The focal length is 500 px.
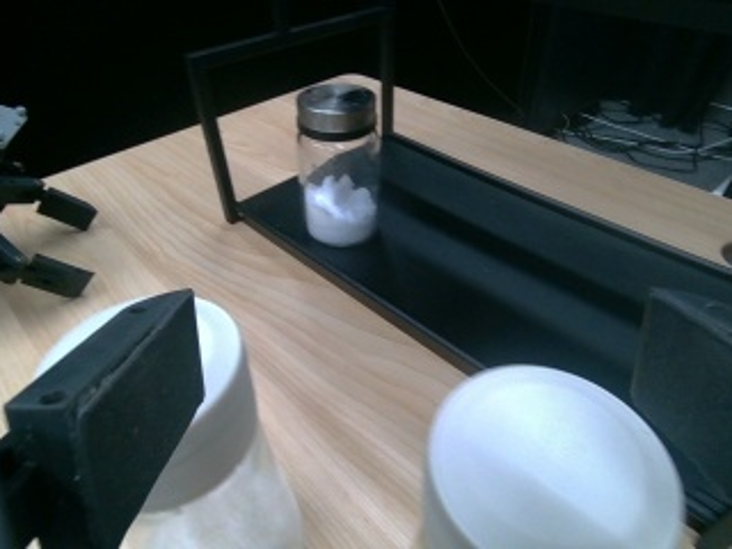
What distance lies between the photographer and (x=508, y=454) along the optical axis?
111 mm

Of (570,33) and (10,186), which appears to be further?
(570,33)

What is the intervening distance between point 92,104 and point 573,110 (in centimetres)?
179.7

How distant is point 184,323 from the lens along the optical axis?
0.088 meters

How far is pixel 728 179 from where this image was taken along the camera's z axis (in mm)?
1716

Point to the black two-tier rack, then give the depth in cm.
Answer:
(570, 275), 34.5 cm

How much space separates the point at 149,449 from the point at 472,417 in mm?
73

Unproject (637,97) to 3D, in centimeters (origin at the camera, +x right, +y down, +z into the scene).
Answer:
(120.9, -79.0, 220.1)

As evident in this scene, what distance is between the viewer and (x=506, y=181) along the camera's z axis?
436 mm

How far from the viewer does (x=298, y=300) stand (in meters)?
0.347

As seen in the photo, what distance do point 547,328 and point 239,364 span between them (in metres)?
0.229

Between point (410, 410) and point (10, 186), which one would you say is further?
point (10, 186)

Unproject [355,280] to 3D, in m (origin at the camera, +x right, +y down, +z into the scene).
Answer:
(-0.007, 0.004, 0.343)

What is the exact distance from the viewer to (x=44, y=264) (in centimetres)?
32.0

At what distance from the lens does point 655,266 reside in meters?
0.353

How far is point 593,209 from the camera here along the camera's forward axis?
43.4 centimetres

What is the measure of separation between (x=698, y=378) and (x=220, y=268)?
0.336m

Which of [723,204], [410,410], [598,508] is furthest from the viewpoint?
[723,204]
